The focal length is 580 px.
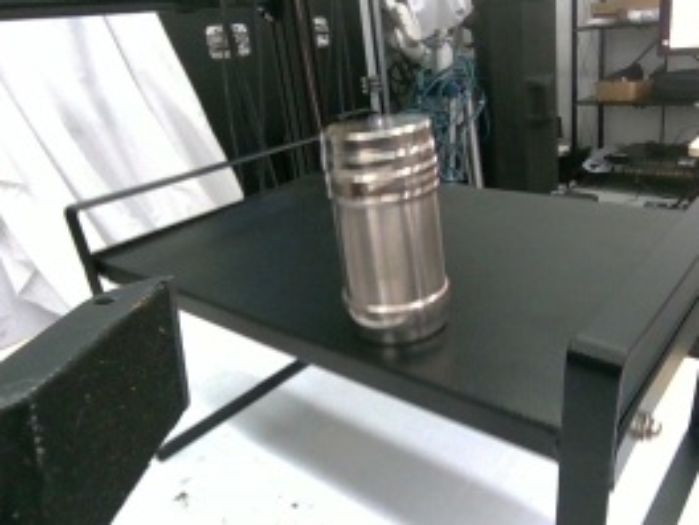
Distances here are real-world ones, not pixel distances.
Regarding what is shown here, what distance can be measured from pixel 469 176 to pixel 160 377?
2454mm

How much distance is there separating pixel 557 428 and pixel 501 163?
7.921 feet

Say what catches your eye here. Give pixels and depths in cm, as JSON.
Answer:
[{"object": "cylinder", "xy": [385, 229], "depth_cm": 20.1}, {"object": "shelf", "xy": [538, 263], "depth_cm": 26.5}]

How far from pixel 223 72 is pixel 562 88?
6.061 feet

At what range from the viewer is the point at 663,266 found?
17.3 centimetres

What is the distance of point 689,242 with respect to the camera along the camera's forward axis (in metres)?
0.186

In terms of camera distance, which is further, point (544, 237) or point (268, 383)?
point (268, 383)

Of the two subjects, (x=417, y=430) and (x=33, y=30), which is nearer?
(x=417, y=430)

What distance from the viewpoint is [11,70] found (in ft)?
5.457

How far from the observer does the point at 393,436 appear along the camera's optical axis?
39.4cm

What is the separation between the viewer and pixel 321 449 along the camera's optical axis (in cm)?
39.3

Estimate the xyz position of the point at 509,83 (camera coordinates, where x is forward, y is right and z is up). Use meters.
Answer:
(2.275, 0.652, 0.726)

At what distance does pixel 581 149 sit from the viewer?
3.091 meters

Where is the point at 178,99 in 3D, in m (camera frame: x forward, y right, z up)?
(1.940, -0.549, 0.532)

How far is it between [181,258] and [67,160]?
1.626m

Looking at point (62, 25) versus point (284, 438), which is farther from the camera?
point (62, 25)

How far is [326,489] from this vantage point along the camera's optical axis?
14.09 inches

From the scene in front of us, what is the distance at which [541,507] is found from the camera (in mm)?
315
